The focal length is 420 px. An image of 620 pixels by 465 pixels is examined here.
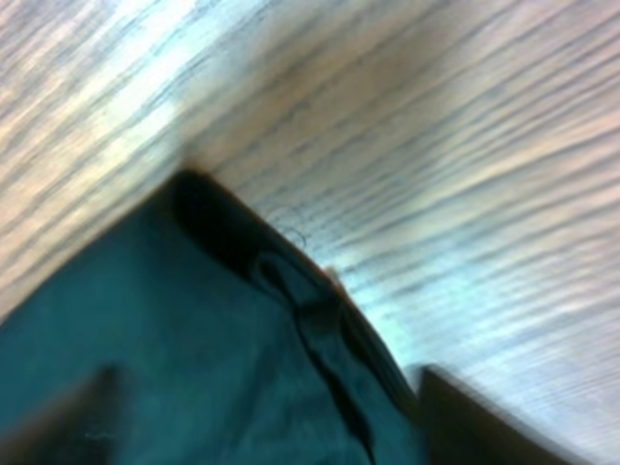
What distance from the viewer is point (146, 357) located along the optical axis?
0.171 meters

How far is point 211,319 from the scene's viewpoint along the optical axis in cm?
16.4

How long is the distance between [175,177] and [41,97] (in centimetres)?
5.0

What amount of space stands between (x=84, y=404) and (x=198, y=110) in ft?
0.308

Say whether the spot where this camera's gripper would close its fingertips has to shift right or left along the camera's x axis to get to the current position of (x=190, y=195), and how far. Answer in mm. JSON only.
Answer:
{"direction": "left", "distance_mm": 32}

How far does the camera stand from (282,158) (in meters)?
0.140

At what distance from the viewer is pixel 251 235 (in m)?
0.149

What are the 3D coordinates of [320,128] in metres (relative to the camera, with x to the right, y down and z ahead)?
(0.003, -0.033, 0.136)

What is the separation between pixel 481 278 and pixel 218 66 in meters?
0.119

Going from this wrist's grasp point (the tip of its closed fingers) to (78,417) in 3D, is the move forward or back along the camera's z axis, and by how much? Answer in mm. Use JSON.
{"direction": "back", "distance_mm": 28}

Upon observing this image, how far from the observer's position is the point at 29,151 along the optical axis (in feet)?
0.447

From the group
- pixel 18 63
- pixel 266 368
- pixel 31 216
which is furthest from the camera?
pixel 266 368

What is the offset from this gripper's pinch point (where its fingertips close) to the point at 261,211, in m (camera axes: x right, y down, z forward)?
(-0.008, -0.042, 0.054)

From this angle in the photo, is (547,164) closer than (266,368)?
Yes

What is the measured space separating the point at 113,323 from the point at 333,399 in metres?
0.097

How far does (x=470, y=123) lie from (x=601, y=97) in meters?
0.038

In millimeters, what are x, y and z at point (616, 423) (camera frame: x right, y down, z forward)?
(132, 83, 195)

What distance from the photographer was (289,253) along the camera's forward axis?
0.155 m

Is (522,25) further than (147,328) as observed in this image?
No

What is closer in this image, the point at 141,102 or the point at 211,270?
the point at 141,102

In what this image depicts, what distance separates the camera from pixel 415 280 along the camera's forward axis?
16.2 centimetres

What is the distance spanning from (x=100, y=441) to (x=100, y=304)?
95mm

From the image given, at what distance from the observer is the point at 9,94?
5.04 inches

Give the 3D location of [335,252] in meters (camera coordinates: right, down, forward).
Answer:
(0.009, 0.007, 0.156)

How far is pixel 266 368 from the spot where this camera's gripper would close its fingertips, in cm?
8.2

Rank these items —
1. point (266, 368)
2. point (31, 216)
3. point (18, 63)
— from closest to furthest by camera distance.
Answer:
point (18, 63)
point (31, 216)
point (266, 368)

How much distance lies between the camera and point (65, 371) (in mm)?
173
